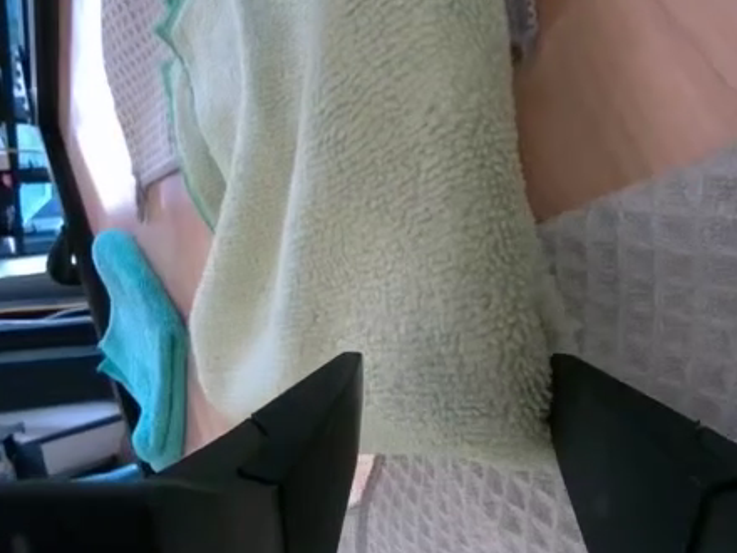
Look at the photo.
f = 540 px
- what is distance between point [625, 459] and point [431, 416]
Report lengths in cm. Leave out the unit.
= 4.8
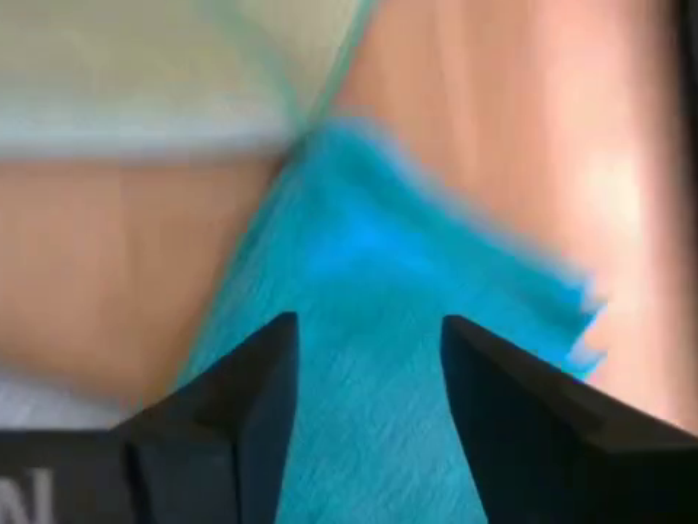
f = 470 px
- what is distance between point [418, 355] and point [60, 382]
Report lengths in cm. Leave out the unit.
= 11.0
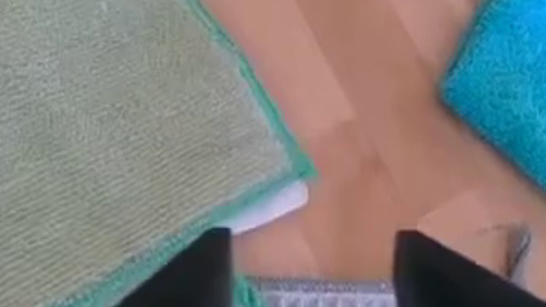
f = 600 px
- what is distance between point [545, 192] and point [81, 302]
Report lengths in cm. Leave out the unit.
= 20.3
